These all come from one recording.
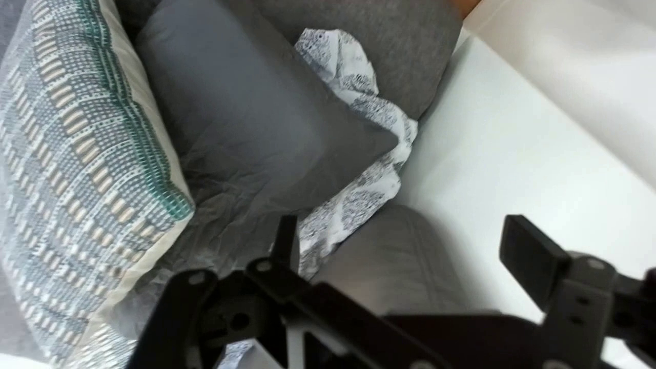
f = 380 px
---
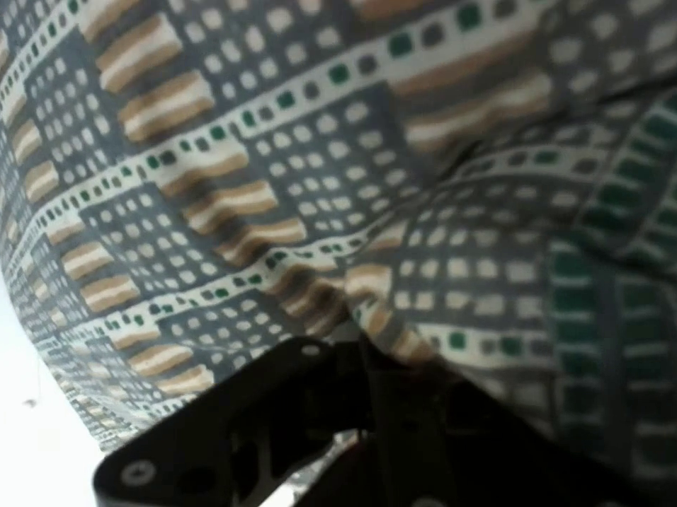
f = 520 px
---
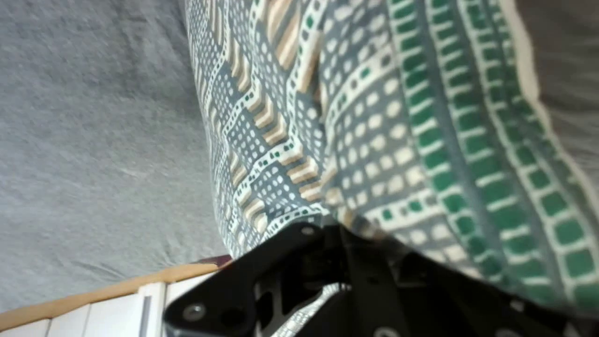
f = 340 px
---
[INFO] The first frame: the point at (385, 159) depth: 63cm
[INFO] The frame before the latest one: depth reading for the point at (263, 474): 10cm
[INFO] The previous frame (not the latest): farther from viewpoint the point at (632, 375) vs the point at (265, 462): the point at (265, 462)
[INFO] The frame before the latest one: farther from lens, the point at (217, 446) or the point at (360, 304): the point at (360, 304)
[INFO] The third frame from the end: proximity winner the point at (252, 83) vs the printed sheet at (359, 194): the point at (252, 83)
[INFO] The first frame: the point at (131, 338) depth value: 66cm
